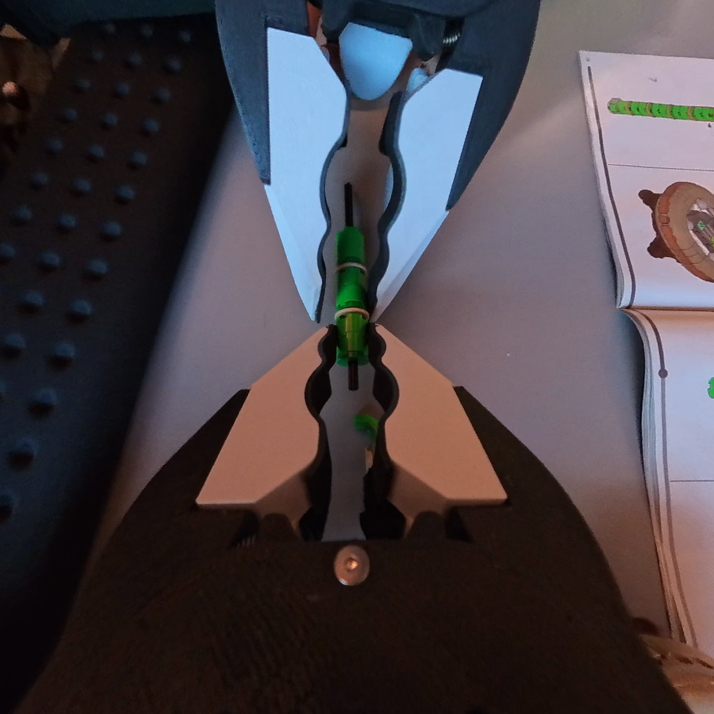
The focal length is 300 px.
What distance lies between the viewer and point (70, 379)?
0.136 m

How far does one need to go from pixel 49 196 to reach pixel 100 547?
177 mm

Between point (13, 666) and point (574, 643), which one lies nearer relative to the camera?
point (574, 643)

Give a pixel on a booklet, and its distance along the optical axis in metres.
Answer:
(664, 239), 0.184 metres

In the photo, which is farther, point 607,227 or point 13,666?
point 607,227

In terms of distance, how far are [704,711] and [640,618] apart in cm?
5.7

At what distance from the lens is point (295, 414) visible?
86mm

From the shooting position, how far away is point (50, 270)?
0.479 feet

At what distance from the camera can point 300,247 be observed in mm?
124

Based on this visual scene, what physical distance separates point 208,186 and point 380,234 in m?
0.125

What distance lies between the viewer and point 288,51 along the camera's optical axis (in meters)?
0.090

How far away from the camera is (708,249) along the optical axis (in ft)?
0.601

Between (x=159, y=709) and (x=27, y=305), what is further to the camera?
(x=27, y=305)

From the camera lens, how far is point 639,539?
0.500 feet

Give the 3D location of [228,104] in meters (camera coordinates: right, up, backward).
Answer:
(-0.082, 0.161, -0.191)

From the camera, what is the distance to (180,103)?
0.555 ft

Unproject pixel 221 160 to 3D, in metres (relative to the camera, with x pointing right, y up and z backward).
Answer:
(-0.084, 0.122, -0.187)

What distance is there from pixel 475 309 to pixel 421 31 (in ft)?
0.393
